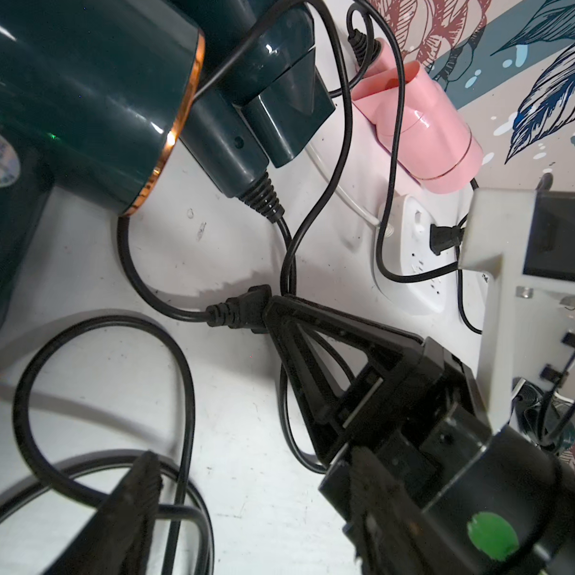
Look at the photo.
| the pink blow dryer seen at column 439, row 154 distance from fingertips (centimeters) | 34 |
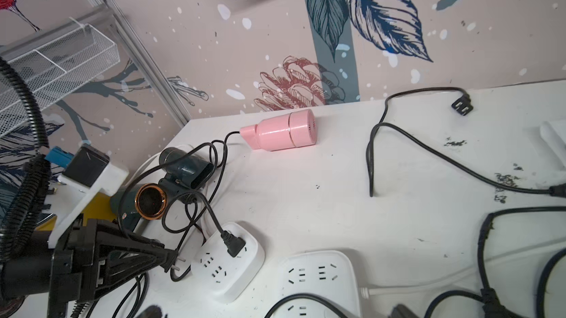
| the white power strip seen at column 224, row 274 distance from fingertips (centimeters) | 25 |
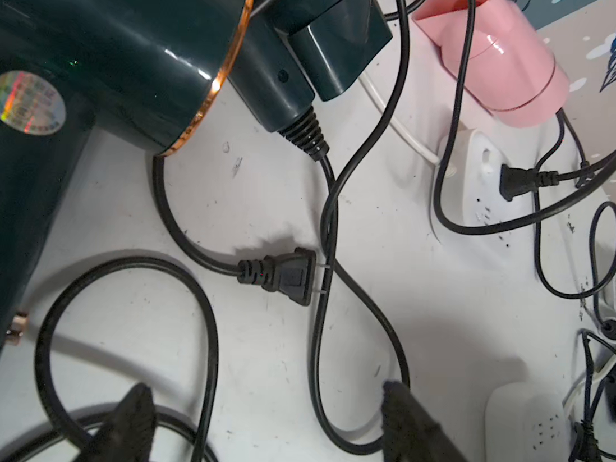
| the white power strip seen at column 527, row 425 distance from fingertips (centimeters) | 31 |
